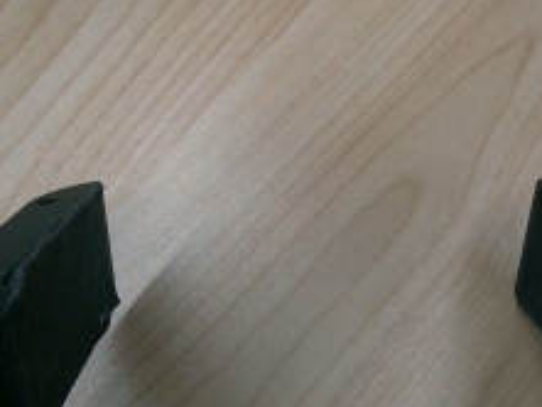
I want to know how far the spot at pixel (x=317, y=349) is from the camera. Give it in centimetres. Return JSON. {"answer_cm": 10.2}
I want to know how far the spot at pixel (x=234, y=106) is from the camera. Give it in centimetres. Return JSON. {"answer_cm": 12.7}
I want to know how far the spot at pixel (x=356, y=82) is from the camera. Give it in centimetres. Return JSON. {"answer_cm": 12.7}
I want to know how far the spot at pixel (x=52, y=55) is from the camera. Give it in centimetres. Return JSON. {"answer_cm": 13.9}
I want to know how far the spot at pixel (x=405, y=28) is from the camera. Give it in centimetres. Return JSON. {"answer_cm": 13.3}
I want to know how far the spot at pixel (x=371, y=69) is from the camera. Give it in centimetres. Return JSON. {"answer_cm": 12.9}
Find the depth of the spot at pixel (x=170, y=28). Give it in centimetres. Return JSON. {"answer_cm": 13.9}
What is the direct line distance between the spot at pixel (x=317, y=349) and the spot at pixel (x=371, y=69), in centimetres? Return JSON. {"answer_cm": 6.8}
